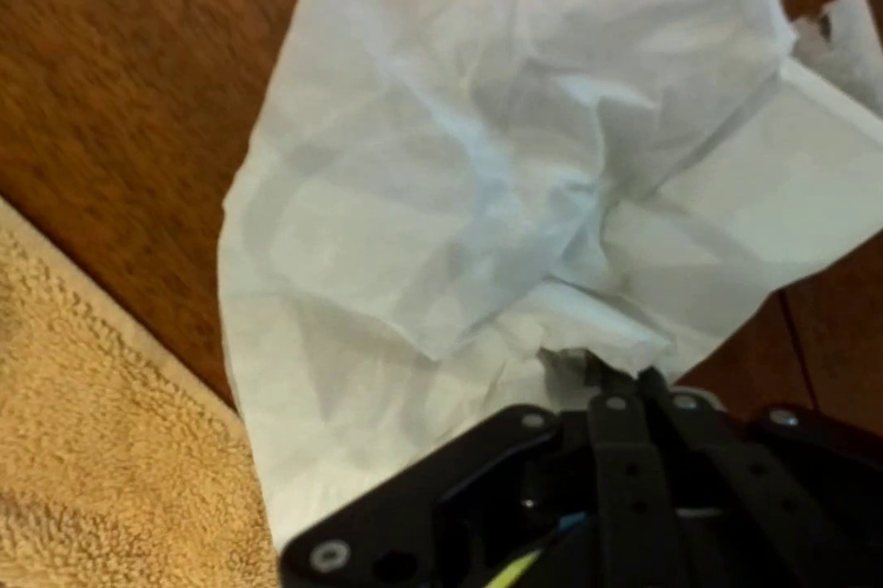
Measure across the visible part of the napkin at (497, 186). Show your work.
Physical size ~ 16.2 cm
Endpoints: (220, 303), (875, 29)
Apparent size = sqrt((875 - 220)**2 + (303 - 29)**2) = 710 px
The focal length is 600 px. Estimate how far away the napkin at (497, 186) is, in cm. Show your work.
Depth = focal length * physical size / apparent size = 600 * 16.2 / 710 = 13.7 cm
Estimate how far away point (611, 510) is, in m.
0.087
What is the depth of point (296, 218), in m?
0.136
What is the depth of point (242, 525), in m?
0.182
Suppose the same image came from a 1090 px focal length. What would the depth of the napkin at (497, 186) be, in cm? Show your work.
Depth = focal length * physical size / apparent size = 1090 * 16.2 / 710 = 24.9 cm
